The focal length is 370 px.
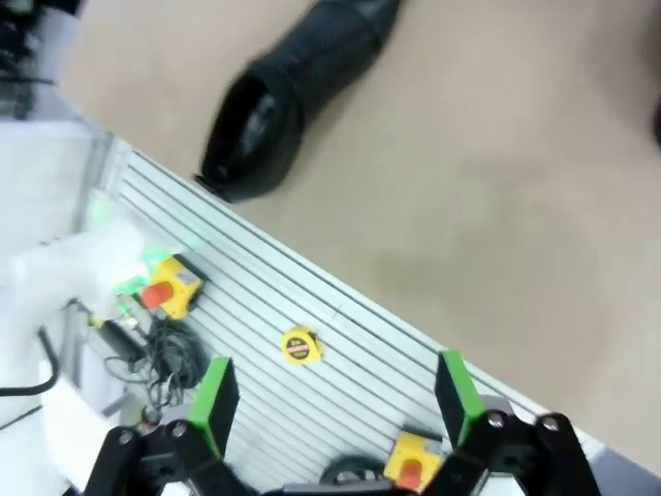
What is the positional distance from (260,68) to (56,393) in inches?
40.28

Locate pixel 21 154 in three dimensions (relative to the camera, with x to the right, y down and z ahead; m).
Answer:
(-1.358, -0.440, 1.196)

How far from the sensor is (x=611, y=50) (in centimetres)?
24.9

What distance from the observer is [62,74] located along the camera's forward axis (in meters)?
0.457

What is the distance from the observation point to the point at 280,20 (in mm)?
342

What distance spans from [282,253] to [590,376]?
45.1 cm

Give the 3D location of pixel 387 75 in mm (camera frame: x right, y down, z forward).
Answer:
(54, -170, 327)

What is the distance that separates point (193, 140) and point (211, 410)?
37.4 centimetres

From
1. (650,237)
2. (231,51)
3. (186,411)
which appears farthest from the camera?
(231,51)

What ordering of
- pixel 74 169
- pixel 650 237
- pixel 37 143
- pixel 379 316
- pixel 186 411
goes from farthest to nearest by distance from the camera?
pixel 74 169
pixel 37 143
pixel 379 316
pixel 650 237
pixel 186 411

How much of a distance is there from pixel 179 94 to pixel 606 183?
47.7 centimetres

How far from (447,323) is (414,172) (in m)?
0.156

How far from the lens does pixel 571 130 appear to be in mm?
286

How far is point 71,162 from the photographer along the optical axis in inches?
58.56

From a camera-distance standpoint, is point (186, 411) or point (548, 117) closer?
point (186, 411)

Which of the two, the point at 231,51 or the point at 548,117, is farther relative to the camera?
the point at 231,51

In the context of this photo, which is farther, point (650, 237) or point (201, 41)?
point (201, 41)

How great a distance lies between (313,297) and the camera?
0.566m

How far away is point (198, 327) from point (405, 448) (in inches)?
16.42

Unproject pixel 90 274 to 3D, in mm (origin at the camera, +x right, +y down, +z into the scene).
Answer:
(-395, 32, 528)

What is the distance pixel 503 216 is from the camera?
0.327 m

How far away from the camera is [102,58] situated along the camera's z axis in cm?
42.3

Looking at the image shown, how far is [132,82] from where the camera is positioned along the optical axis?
415 millimetres
